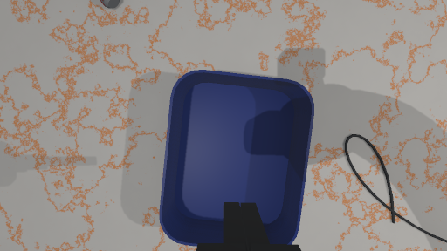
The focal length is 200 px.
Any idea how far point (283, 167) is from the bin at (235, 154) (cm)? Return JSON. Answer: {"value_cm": 7.1}
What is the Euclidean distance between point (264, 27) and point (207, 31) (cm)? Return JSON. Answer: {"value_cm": 7.8}
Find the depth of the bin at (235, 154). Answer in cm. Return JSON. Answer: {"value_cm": 28.2}
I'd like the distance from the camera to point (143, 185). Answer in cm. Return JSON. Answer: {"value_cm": 28.7}
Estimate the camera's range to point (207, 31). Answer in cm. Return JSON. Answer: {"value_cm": 28.2}
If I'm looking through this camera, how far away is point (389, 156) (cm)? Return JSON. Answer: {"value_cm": 28.2}
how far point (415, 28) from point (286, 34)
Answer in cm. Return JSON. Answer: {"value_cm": 17.9}
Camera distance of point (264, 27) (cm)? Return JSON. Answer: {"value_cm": 28.1}
